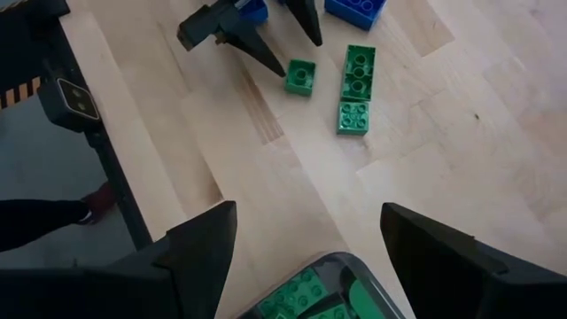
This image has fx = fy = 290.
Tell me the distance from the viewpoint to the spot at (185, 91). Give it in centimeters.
34.4

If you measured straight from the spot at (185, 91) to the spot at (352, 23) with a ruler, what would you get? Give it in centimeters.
22.0

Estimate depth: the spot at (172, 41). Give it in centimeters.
35.7

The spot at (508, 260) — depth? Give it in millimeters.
64

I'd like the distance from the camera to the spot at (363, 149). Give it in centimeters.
32.0

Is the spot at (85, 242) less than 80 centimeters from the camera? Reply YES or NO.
NO

